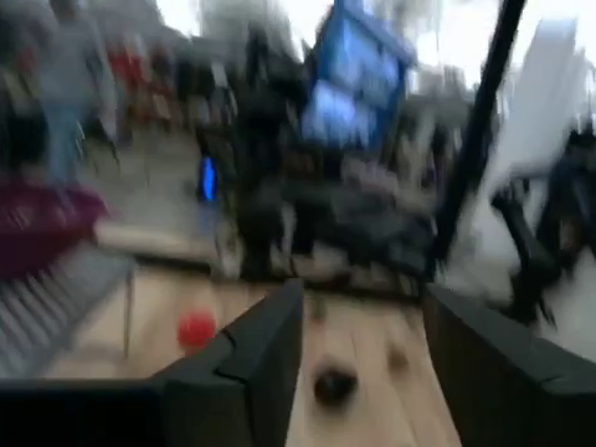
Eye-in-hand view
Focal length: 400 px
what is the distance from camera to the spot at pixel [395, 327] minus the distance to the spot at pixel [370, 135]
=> around -734 mm
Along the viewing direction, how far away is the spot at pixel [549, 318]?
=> around 867 mm
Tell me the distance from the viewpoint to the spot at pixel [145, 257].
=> around 843 mm
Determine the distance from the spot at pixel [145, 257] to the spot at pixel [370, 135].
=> around 972 mm
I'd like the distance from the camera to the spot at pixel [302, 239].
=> around 1177 mm
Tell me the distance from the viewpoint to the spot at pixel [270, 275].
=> around 856 mm
